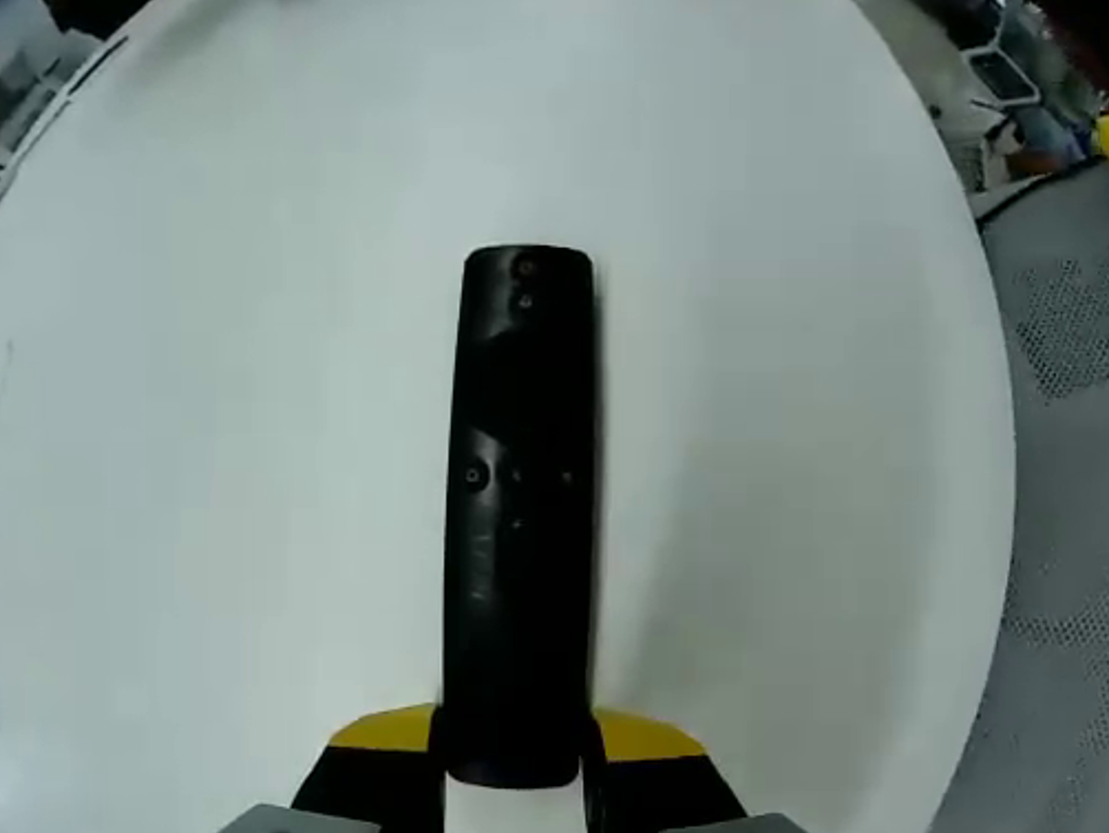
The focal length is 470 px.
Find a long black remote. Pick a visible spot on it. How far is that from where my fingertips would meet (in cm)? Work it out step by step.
Where the fingertips would meet: at (514, 654), depth ≈ 12.4 cm
Long black remote: at (515, 719), depth ≈ 10.4 cm
Forward = object depth - fingertip depth = 10.4 - 12.4 = -2.0 cm
Right of the fingertips ≈ 0.1 cm
Down from the fingertips ≈ 1.0 cm
Total distance = √(forward² + right² + down²) = √((-2.0)² + 0.1² + 1.0²) = 2.2 cm
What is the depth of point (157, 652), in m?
0.130
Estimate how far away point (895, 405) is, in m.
0.126
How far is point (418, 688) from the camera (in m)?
0.125
